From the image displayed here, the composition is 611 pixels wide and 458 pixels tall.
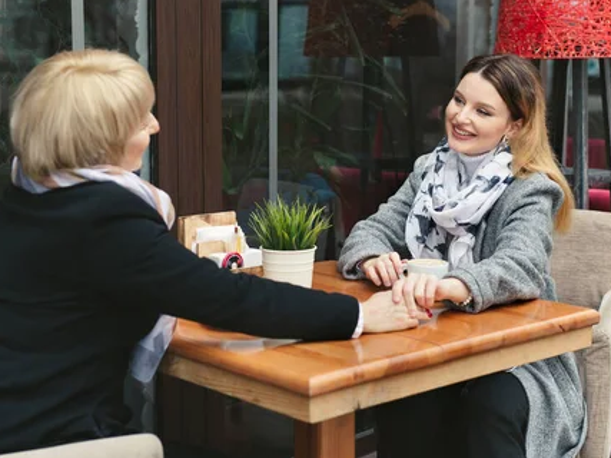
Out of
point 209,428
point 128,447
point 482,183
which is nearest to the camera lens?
point 128,447

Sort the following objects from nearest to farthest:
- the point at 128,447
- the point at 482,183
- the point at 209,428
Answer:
the point at 128,447
the point at 482,183
the point at 209,428

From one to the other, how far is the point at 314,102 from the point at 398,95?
0.40 meters

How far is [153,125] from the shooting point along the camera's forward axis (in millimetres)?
1681

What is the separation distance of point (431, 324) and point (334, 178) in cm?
121

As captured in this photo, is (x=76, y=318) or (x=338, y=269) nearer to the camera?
(x=76, y=318)

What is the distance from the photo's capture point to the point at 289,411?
152 centimetres

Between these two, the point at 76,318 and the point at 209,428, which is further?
the point at 209,428

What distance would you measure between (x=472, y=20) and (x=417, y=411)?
5.39 ft

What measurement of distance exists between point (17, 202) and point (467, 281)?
0.84 metres

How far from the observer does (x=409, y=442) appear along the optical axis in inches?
88.9

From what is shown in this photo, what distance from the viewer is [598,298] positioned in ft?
8.27

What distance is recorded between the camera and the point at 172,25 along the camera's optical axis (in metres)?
2.40

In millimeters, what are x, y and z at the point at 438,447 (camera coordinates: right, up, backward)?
(293, -480, -2209)

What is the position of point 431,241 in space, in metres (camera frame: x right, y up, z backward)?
(0.29, -0.03, -2.32)

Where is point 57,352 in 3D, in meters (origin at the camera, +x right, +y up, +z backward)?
(-0.38, -0.19, -1.55)

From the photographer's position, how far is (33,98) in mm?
1568

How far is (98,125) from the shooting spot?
1.56 metres

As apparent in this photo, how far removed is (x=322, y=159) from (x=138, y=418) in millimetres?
921

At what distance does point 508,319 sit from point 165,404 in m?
1.05

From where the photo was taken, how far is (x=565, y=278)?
2572 mm

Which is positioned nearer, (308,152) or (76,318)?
(76,318)

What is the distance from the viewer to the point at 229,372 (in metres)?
1.63
